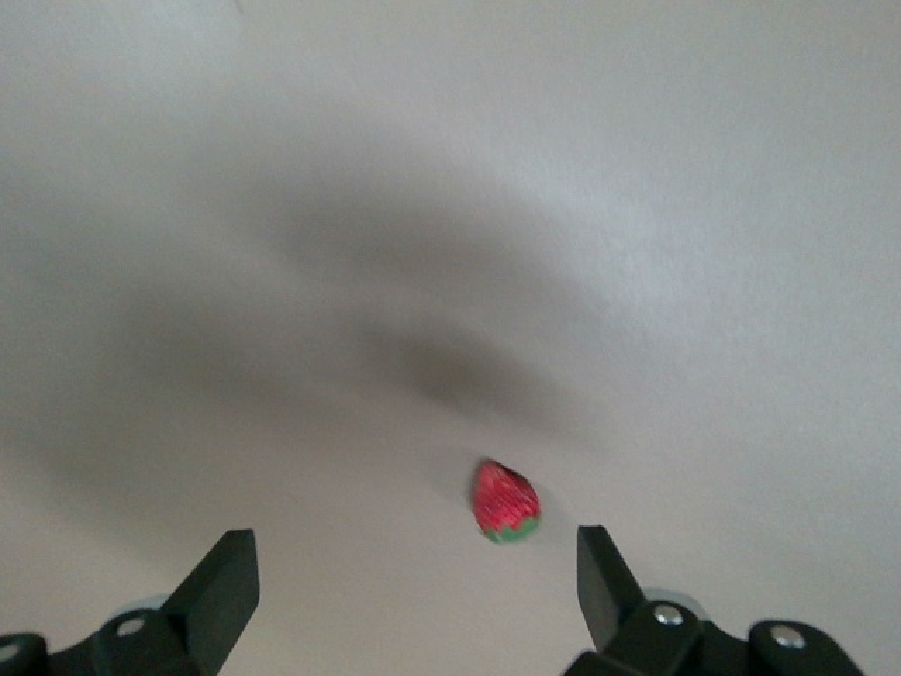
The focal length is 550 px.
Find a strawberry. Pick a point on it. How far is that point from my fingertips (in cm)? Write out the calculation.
Where the fingertips would meet: at (418, 538), depth ≈ 16.4 cm
Strawberry: at (504, 499), depth ≈ 25.3 cm
Ahead = object depth − fingertip depth = 25.3 − 16.4 = 8.9 cm
Right of the fingertips ≈ 3.4 cm
Down from the fingertips ≈ 1.4 cm
Total distance = √(ahead² + right² + down²) = √(8.9² + 3.4² + 1.4²) = 9.6 cm
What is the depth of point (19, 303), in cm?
28.4
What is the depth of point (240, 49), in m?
0.244
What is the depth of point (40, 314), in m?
0.283
